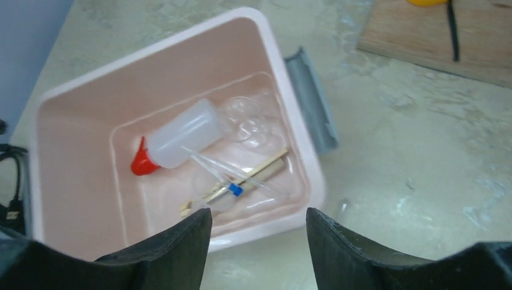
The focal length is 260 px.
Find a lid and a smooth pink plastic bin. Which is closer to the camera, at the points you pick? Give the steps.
Lid: at (313, 105), depth ~ 24.0 cm
Smooth pink plastic bin: at (102, 208), depth ~ 34.1 cm
Comparison: 24.0 < 34.1
Closer: lid
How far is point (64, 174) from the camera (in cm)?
30.4
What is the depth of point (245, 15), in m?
0.251
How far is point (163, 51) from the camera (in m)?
0.271
